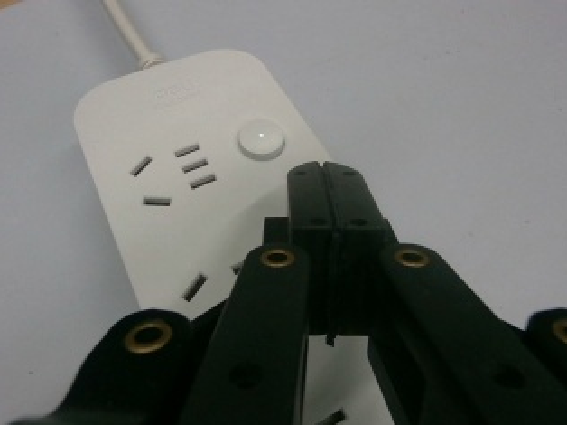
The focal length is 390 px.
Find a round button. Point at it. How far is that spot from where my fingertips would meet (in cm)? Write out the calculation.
Where the fingertips would meet: pixel (311, 200), depth ≈ 10.8 cm
Round button: pixel (260, 134), depth ≈ 12.1 cm
Forward = object depth − fingertip depth = 12.1 − 10.8 = 1.3 cm
Right of the fingertips ≈ -1.5 cm
Down from the fingertips ≈ -2.1 cm
Total distance = √(forward² + right² + down²) = √(1.3² + (-1.5)² + (-2.1)²) = 2.9 cm
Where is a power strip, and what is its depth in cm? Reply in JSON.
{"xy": [194, 131], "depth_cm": 12.3}
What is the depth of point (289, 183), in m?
0.103
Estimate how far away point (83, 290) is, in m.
0.130
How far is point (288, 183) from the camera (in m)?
0.106
